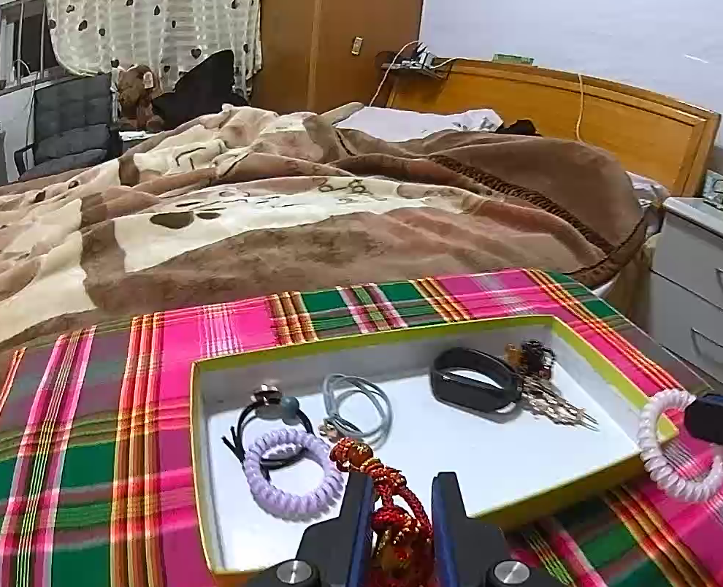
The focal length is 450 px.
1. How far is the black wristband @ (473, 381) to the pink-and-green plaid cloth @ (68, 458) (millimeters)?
272 mm.
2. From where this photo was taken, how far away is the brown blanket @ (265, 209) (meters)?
0.792 m.
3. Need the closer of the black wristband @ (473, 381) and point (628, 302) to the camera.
The black wristband @ (473, 381).
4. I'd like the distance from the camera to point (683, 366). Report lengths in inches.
13.8 in.
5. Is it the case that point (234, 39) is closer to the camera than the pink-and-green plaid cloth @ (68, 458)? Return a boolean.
False
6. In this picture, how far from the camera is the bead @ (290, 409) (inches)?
10.6 in.
